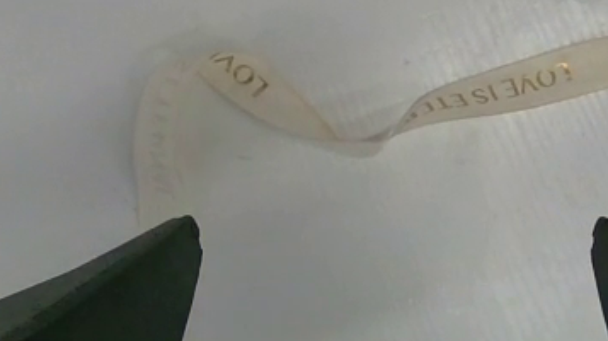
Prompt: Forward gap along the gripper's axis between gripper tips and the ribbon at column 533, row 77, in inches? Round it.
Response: 6 inches

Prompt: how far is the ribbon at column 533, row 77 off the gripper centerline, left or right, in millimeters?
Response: 64 millimeters right

